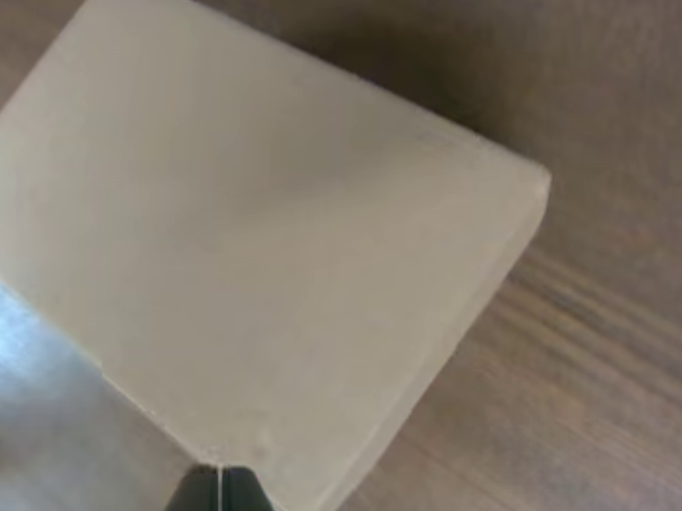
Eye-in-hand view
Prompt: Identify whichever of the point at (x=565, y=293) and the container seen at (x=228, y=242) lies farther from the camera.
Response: Measured from the camera, the farther of the point at (x=565, y=293) and the container seen at (x=228, y=242) is the point at (x=565, y=293).

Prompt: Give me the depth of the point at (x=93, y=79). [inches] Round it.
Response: The point at (x=93, y=79) sits 10 in from the camera.

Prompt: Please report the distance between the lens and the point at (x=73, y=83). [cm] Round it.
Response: From where the picture was taken, the point at (x=73, y=83) is about 26 cm away.

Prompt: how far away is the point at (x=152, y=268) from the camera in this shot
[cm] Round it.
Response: Along the camera's viewing axis, the point at (x=152, y=268) is 24 cm out.

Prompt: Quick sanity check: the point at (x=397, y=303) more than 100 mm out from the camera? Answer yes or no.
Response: yes

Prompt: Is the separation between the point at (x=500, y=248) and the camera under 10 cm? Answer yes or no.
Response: no

